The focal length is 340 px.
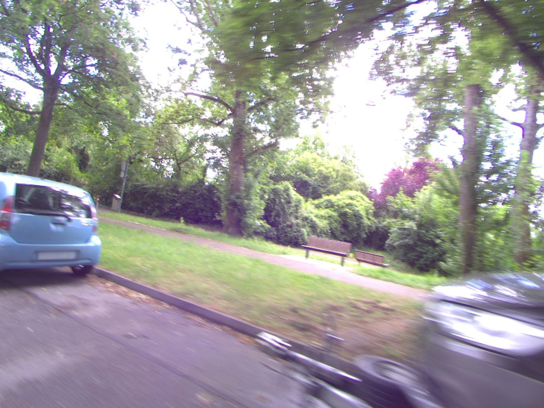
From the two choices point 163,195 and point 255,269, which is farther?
point 163,195

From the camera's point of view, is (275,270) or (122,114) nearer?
(275,270)

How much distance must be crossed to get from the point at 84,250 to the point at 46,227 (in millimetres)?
666

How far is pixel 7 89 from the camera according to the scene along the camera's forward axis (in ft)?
47.4

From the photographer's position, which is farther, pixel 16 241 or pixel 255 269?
pixel 255 269

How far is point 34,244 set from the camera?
15.4 feet

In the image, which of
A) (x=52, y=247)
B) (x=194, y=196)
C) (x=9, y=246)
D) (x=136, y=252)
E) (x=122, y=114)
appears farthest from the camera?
(x=194, y=196)

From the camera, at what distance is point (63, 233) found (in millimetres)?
5052

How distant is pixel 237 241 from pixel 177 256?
21.4 feet

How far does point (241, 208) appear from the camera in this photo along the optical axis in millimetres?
15424

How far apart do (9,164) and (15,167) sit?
0.77 meters

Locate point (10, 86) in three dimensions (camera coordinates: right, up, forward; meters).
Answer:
(-12.73, 5.45, 16.43)

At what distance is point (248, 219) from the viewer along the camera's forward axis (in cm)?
1485

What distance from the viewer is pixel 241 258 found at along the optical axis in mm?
8712

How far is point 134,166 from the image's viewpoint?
25.4m

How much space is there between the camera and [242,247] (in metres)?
12.6

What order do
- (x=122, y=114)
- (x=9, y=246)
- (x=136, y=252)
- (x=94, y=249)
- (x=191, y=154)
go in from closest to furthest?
(x=9, y=246) → (x=94, y=249) → (x=136, y=252) → (x=122, y=114) → (x=191, y=154)

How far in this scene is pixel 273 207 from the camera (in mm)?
22005

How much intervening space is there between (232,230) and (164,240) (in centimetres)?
574

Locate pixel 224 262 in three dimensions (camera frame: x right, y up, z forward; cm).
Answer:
(-118, -137, 811)

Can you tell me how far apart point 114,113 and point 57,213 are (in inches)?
487

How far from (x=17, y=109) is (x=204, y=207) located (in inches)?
439

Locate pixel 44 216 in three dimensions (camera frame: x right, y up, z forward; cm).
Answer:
(-332, -17, 487)
